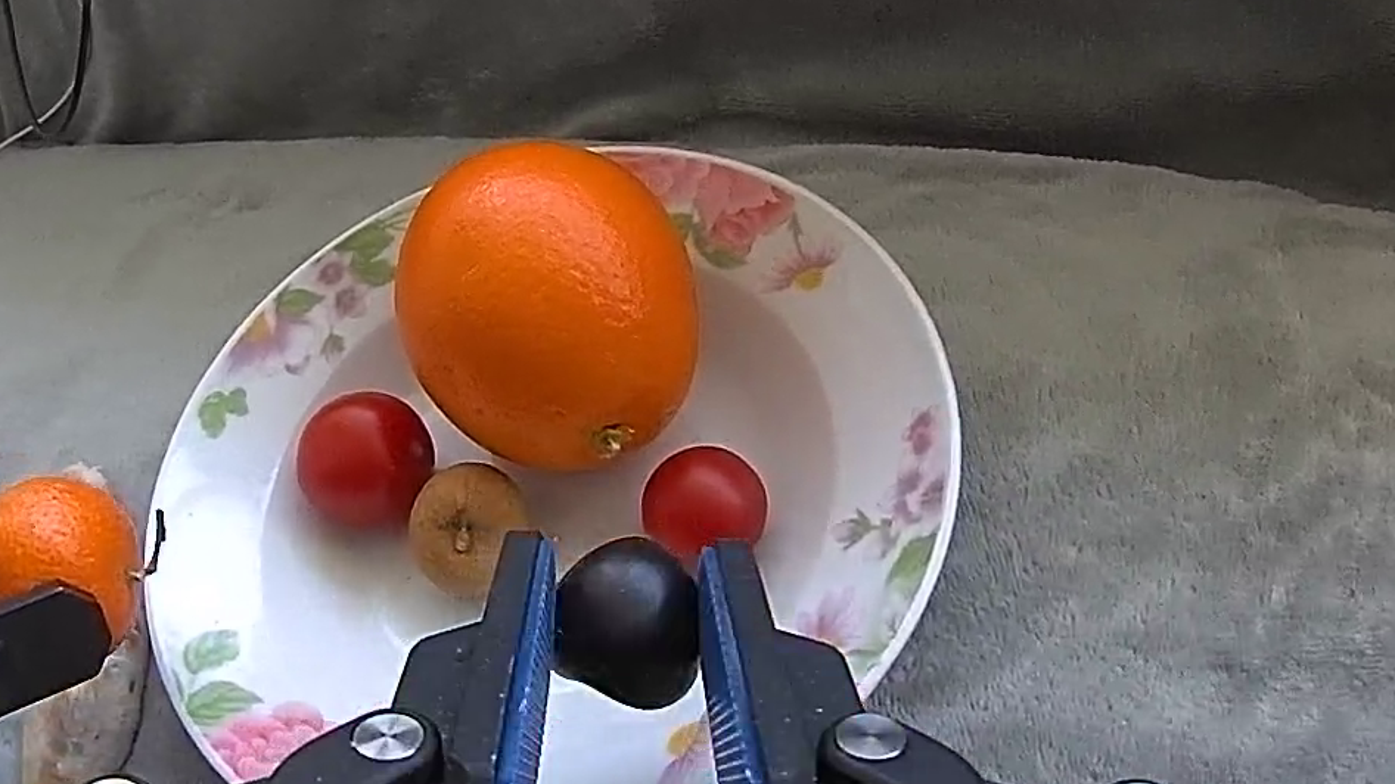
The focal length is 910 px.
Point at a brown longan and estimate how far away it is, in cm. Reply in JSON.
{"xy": [466, 528], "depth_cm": 17.8}
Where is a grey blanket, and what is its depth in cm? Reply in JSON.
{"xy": [1274, 464], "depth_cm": 16.2}
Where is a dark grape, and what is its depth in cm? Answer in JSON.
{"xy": [628, 619], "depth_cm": 11.6}
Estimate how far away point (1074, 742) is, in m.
0.141
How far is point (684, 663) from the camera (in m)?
0.117
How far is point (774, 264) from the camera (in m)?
0.208
